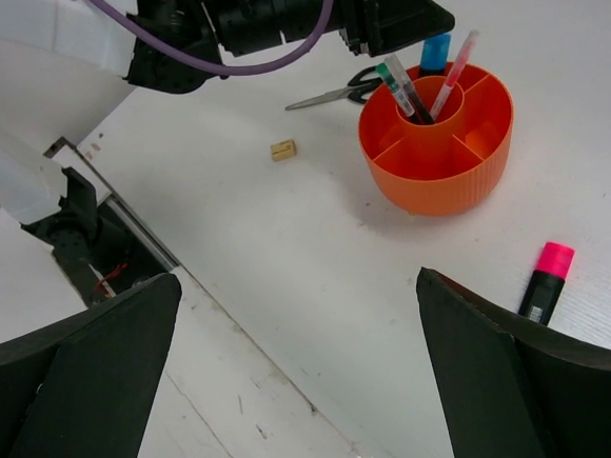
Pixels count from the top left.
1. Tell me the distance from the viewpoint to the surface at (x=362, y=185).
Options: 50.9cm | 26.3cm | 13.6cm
50.9cm
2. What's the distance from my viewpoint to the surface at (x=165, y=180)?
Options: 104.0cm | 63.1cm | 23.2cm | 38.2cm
63.1cm
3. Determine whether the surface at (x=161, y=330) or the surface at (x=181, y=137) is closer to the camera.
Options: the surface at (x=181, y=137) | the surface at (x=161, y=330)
the surface at (x=161, y=330)
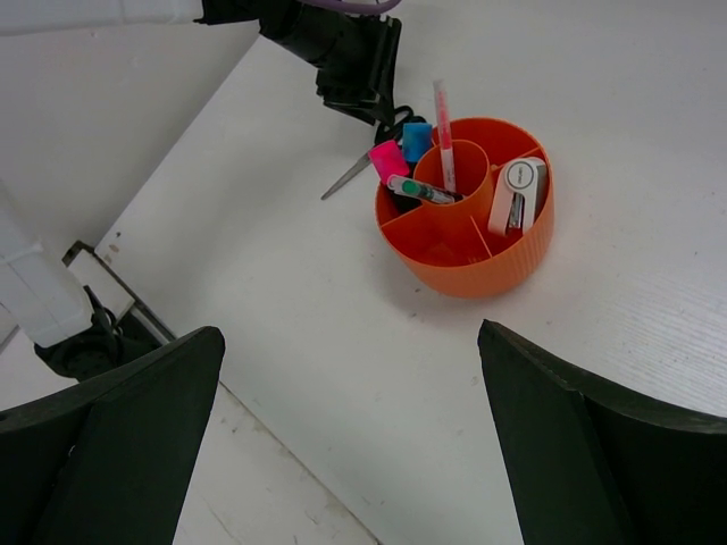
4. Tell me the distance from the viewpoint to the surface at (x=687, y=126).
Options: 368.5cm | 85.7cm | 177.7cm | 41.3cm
41.3cm
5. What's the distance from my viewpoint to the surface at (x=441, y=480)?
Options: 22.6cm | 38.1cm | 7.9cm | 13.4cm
38.1cm
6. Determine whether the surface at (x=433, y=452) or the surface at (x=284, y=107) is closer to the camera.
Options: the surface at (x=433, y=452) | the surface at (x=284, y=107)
the surface at (x=433, y=452)
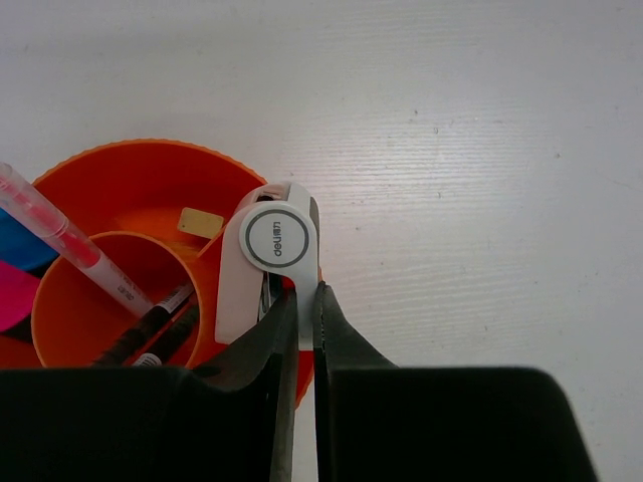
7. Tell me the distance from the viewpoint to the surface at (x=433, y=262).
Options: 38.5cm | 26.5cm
26.5cm
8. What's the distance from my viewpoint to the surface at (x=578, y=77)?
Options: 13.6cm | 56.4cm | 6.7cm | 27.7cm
27.7cm
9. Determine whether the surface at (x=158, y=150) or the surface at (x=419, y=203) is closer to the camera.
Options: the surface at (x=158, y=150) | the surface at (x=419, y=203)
the surface at (x=158, y=150)
